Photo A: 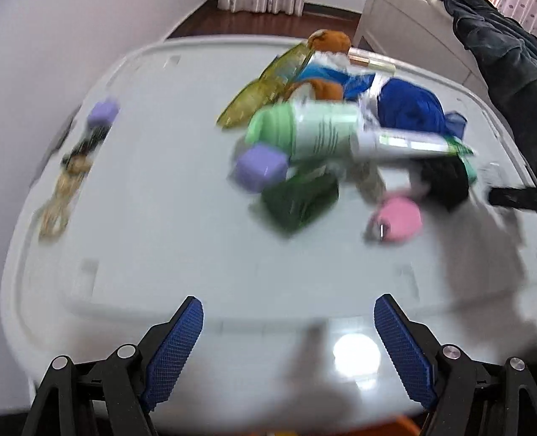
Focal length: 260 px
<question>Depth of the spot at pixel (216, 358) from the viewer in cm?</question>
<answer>Looks like 13.2 cm.</answer>
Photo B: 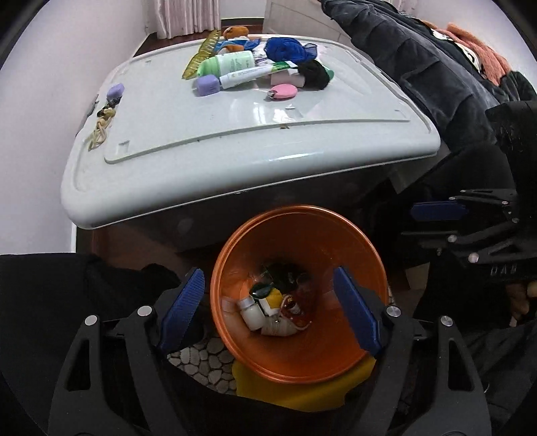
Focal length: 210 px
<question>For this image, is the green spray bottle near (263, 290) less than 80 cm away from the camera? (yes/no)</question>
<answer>yes</answer>
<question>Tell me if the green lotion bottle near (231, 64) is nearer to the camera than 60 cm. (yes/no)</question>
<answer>yes</answer>
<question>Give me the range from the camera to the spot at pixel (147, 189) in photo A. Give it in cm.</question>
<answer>18.6 cm.</answer>
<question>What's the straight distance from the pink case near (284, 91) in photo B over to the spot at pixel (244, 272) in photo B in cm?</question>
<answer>Looks like 35.7 cm.</answer>
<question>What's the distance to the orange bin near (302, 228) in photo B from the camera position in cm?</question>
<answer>Its depth is about 33.2 cm.</answer>
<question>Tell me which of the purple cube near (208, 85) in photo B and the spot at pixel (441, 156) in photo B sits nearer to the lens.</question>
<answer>The purple cube near (208, 85) in photo B is in front.</answer>
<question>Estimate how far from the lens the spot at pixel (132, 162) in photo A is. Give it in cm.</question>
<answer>Approximately 19.8 cm.</answer>
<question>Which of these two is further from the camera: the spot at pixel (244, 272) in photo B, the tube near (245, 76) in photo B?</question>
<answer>The spot at pixel (244, 272) in photo B is more distant.</answer>
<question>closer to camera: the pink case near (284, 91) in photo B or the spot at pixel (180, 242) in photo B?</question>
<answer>the pink case near (284, 91) in photo B</answer>
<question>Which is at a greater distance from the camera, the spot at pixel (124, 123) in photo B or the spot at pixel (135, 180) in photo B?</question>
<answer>The spot at pixel (124, 123) in photo B is farther.</answer>
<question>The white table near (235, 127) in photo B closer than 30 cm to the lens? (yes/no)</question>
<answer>yes</answer>
